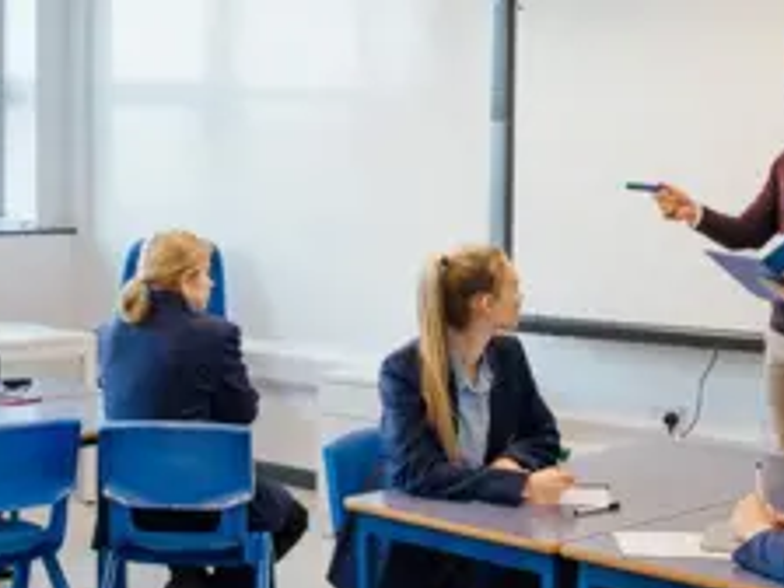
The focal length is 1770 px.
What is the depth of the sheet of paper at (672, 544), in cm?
343.0
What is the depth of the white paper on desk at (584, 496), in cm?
385.2
